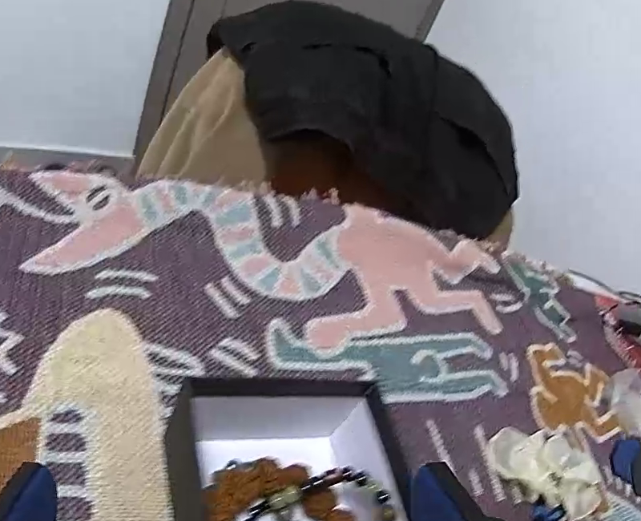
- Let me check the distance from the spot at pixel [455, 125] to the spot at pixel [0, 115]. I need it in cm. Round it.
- Around 143 centimeters.
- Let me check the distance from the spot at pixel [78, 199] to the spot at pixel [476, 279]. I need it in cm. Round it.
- Around 40 centimeters.
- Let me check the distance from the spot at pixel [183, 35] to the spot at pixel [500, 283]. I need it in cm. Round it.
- Around 131 centimeters.
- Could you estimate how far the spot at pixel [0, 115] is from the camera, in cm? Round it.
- The spot at pixel [0, 115] sits about 134 centimeters away.
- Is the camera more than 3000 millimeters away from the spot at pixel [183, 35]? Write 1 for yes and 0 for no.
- 0
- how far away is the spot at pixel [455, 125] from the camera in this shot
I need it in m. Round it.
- It's about 0.67 meters away.
